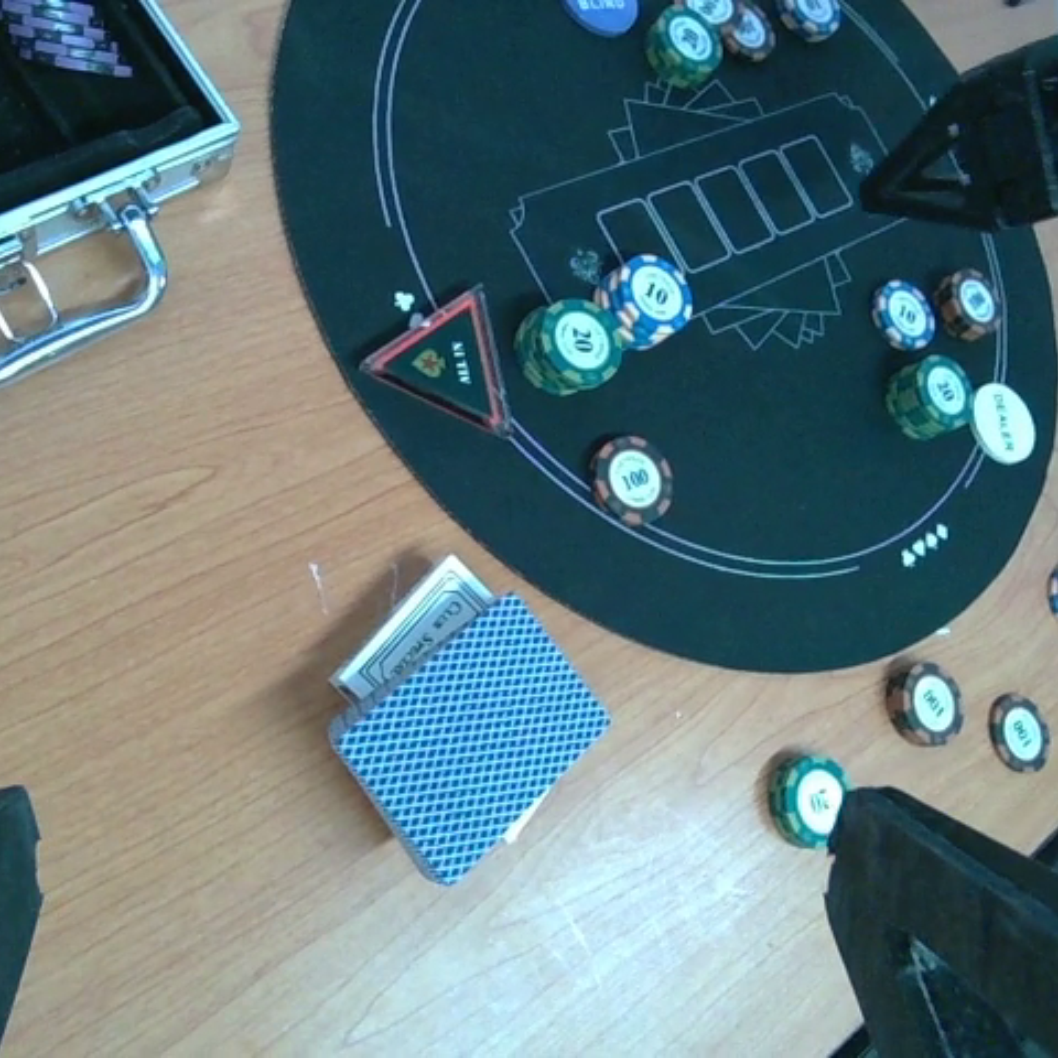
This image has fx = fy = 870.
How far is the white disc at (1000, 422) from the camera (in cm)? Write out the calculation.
Real size ≈ 4.7 cm
Endpoints: (982, 386), (1020, 461)
Size in pixels = √((1020 - 982)² + (461 - 386)²) = 84 px
Depth = focal length × real size / size in pixels = 870 × 4.7 / 84 = 48.7 cm
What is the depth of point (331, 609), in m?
0.33
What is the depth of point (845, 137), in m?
0.50
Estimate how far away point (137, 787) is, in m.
0.29
